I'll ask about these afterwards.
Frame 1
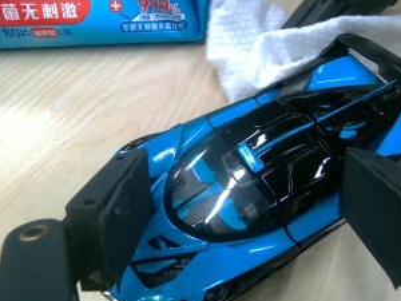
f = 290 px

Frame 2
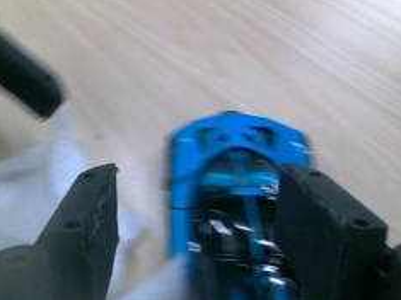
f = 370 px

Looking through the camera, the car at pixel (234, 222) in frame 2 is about 137 millimeters away.
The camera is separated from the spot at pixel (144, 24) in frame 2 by 278 millimeters.
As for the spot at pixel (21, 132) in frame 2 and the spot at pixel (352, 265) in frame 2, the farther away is the spot at pixel (21, 132) in frame 2.
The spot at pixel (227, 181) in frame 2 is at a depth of 157 millimeters.
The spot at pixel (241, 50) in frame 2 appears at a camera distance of 257 millimeters.
